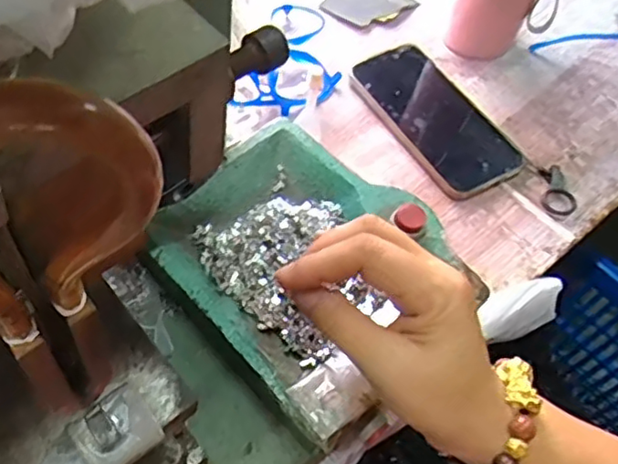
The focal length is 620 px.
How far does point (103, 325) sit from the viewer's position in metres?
0.239

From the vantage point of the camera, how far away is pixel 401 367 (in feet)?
0.992

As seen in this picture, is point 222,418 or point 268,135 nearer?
point 222,418

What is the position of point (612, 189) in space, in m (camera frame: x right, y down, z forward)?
(0.241, -0.035, 0.559)

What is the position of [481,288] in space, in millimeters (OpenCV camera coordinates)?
(102, 34, 405)

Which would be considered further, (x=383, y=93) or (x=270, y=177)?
(x=383, y=93)

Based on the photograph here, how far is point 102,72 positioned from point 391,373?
0.714ft

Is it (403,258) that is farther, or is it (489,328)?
(489,328)

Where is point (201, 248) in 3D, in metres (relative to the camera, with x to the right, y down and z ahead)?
(-0.073, 0.011, 0.408)

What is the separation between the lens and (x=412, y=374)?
0.302m

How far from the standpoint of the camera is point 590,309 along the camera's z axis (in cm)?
98.6

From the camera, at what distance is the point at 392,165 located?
0.538 meters

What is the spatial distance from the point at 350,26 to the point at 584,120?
0.227 meters

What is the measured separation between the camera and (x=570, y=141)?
58.2 cm

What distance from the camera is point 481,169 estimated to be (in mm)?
541

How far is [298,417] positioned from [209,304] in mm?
84

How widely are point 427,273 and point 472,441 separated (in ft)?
0.280

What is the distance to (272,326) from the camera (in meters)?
0.379

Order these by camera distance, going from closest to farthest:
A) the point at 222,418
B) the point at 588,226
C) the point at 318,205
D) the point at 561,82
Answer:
the point at 222,418
the point at 318,205
the point at 588,226
the point at 561,82

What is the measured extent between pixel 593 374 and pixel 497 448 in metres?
0.847

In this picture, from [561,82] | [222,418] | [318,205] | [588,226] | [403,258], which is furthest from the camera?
[561,82]

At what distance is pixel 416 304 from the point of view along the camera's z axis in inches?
12.00

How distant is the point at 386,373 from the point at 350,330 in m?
0.025
